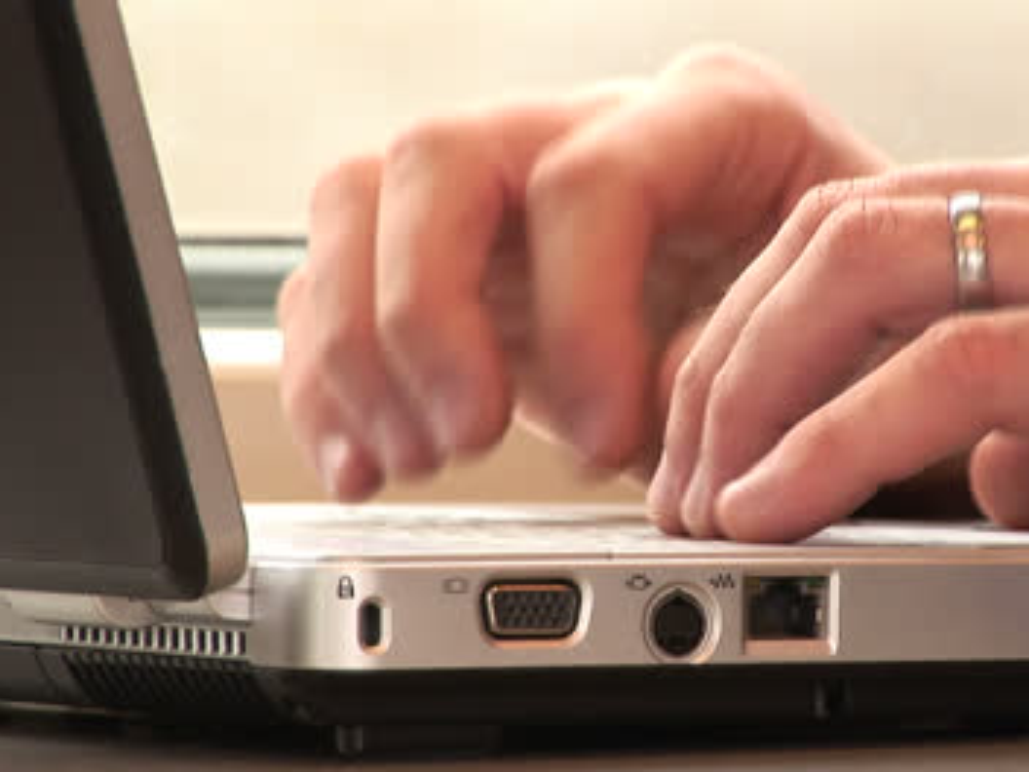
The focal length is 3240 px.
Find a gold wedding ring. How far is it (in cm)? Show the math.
Location: (969, 250)
Edges: (966, 191), (974, 308)
Size in the image = sqrt((974 - 966)^2 + (308 - 191)^2) = 117 px
Physical size ≈ 2.1 cm
Depth = focal length * physical size / size in the image = 3240 * 2.1 / 117 = 58.2 cm
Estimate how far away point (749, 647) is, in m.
0.544
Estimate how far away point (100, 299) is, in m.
0.487
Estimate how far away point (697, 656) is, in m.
0.541
